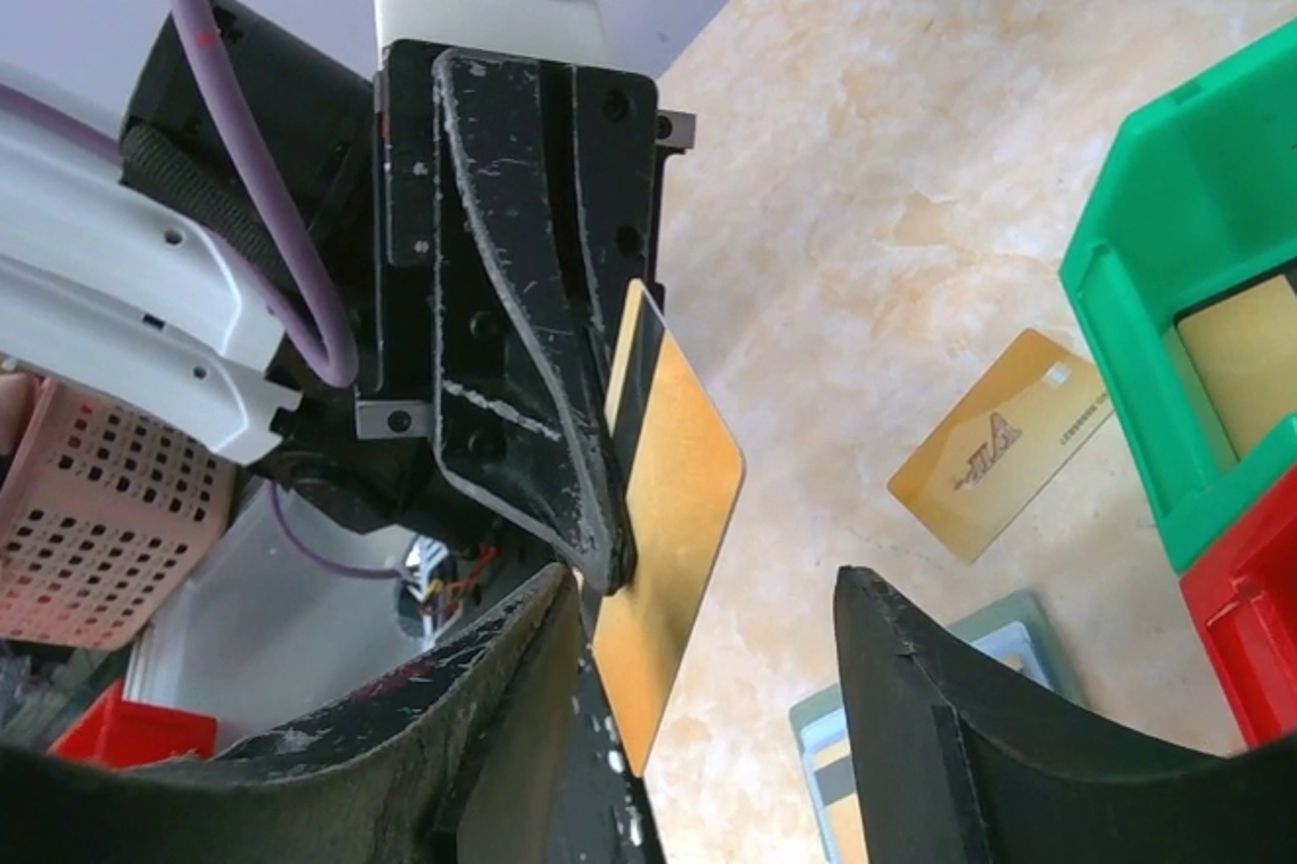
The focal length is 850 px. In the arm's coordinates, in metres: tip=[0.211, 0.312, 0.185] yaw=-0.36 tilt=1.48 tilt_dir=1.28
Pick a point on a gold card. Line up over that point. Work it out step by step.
Gold card: at (1035, 406)
Going straight down, the gripper lands at: (711, 583)
Error right in the picture ≈ 0.023 m
Error up in the picture ≈ 0.132 m
Picture right, in the arm's axes = (cos(yaw), sin(yaw)) = (cos(-0.36), sin(-0.36)) = (0.936, -0.352)
Picture up, in the arm's axes = (-sin(yaw), cos(yaw)) = (0.352, 0.936)
Move = error right × picture right + error up × picture up = 0.023 × (0.936, -0.352) + 0.132 × (0.352, 0.936) = (0.068, 0.115) m
Goal = tip + move = (0.211, 0.312) + (0.068, 0.115) = (0.279, 0.427) m
Length of the move = √(0.068² + 0.115²) = 0.134 m
Lined up before moving (within 0.02 m)? 0.134 ≥ 0.02, so no
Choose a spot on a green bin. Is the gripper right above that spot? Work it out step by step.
Green bin: at (1243, 157)
Going straight down, the gripper lands at: (711, 583)
Error right in the picture ≈ 0.111 m
Error up in the picture ≈ 0.150 m
Picture right, in the arm's axes = (cos(yaw), sin(yaw)) = (cos(-0.36), sin(-0.36)) = (0.936, -0.352)
Picture up, in the arm's axes = (-sin(yaw), cos(yaw)) = (0.352, 0.936)
Move = error right × picture right + error up × picture up = 0.111 × (0.936, -0.352) + 0.150 × (0.352, 0.936) = (0.157, 0.101) m
Goal = tip + move = (0.211, 0.312) + (0.157, 0.101) = (0.368, 0.413) m
Length of the move = √(0.157² + 0.101²) = 0.187 m
Lined up (within 0.02 m)? 0.187 ≥ 0.02, so no
